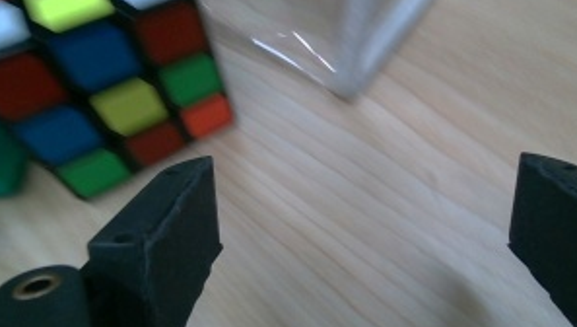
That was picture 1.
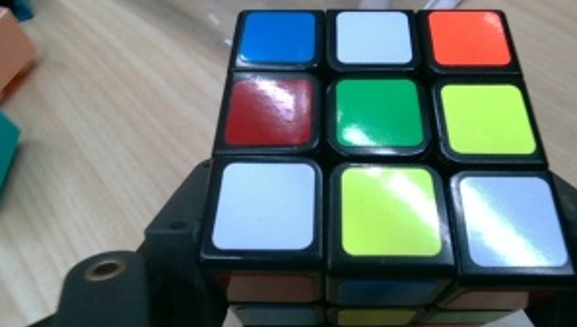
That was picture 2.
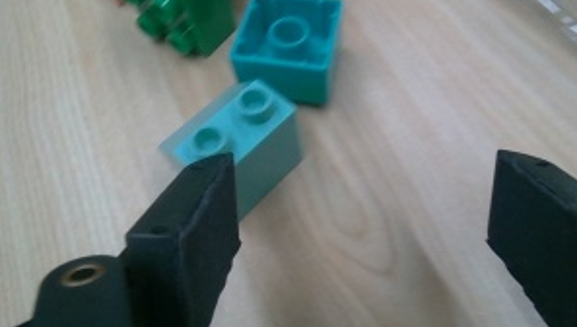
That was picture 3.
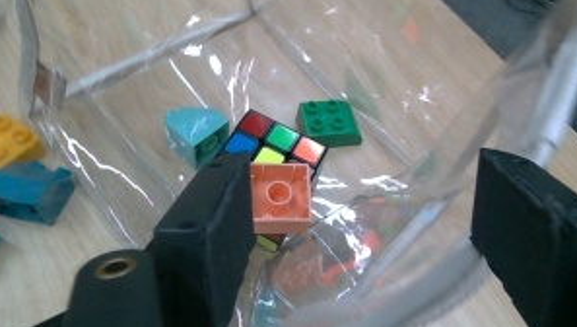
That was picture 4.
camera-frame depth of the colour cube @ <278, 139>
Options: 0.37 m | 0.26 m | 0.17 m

0.26 m

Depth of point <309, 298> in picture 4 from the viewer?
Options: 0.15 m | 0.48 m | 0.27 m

0.27 m

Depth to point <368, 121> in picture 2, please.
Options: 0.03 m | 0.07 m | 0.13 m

0.07 m

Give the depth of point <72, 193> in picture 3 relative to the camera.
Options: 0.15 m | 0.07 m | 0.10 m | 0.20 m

0.15 m

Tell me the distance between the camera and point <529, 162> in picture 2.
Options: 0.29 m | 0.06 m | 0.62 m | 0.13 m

0.06 m

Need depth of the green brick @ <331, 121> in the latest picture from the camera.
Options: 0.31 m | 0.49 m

0.31 m

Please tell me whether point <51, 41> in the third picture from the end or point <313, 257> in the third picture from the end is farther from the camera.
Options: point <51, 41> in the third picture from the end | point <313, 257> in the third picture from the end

point <51, 41> in the third picture from the end

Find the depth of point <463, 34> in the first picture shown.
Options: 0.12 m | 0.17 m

0.17 m

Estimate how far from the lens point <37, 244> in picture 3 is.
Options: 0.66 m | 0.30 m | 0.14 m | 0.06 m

0.14 m

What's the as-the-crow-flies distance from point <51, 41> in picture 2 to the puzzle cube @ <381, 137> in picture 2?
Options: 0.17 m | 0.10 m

0.17 m

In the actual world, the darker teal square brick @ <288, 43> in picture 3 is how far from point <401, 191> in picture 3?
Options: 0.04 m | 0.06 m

0.06 m

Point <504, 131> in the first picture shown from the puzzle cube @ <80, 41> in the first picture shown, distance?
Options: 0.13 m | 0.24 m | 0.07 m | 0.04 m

0.13 m

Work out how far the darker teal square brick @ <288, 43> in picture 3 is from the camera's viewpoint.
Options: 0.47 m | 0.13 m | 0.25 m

0.13 m

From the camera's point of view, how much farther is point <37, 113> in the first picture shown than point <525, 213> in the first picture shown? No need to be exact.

0.02 m.

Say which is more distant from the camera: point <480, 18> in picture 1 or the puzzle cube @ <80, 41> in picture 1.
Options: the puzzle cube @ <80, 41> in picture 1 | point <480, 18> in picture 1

point <480, 18> in picture 1

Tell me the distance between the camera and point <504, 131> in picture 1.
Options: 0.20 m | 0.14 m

0.14 m

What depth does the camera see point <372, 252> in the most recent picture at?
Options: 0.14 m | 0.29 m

0.29 m

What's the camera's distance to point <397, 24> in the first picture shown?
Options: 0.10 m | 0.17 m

0.17 m

